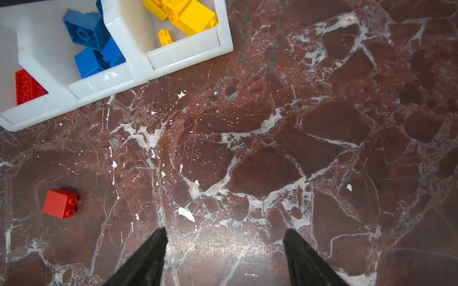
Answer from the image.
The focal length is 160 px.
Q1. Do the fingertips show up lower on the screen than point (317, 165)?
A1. Yes.

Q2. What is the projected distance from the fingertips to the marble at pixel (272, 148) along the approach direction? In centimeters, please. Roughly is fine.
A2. 12 centimeters.

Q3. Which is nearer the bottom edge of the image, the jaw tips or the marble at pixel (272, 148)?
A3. The jaw tips.

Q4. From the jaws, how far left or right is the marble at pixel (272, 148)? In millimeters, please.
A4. 65 millimeters right.

